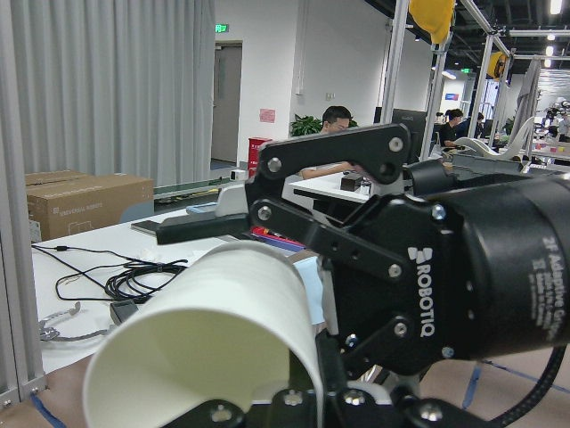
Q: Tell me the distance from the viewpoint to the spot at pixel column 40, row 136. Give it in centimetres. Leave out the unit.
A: 329.0
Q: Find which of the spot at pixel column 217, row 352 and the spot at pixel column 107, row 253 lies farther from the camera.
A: spot at pixel column 107, row 253
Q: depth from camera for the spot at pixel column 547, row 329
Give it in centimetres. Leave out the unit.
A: 15.8
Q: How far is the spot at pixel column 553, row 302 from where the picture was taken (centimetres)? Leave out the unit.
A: 15.4
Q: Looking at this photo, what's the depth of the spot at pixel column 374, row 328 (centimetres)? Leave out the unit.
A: 17.9
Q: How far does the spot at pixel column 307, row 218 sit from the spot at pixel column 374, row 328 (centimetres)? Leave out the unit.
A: 5.8
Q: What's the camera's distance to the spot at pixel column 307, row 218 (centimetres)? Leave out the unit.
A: 16.5
